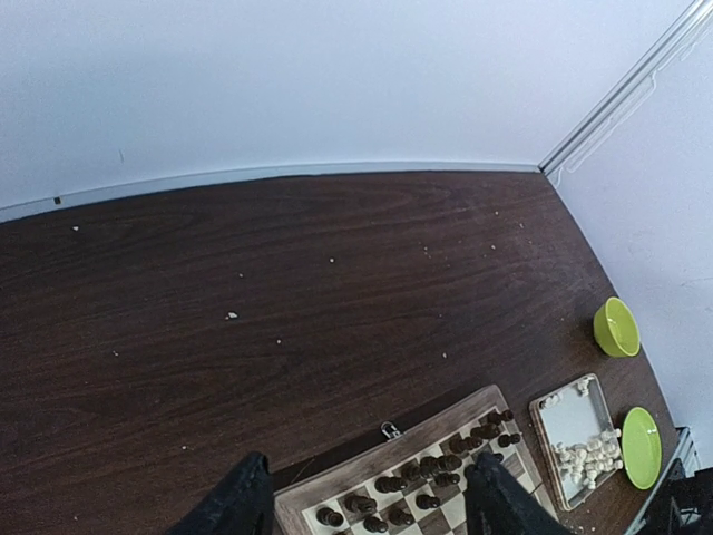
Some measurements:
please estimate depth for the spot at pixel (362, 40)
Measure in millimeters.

Looks like 367 mm.

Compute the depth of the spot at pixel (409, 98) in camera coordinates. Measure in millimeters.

Estimated at 484 mm.

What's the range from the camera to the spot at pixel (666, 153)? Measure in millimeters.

It's 584 mm away.

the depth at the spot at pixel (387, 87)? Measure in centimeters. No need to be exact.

Maybe 45 cm.

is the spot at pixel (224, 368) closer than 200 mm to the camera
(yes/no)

no

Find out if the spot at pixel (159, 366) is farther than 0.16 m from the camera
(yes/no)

yes

